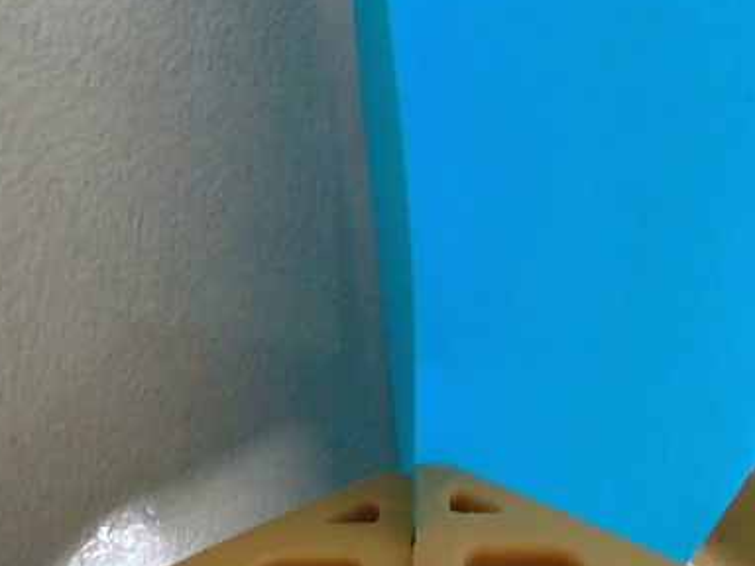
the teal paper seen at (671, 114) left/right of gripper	right
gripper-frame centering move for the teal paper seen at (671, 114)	right: 38 millimeters, then up: 37 millimeters
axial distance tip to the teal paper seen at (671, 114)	38 millimeters
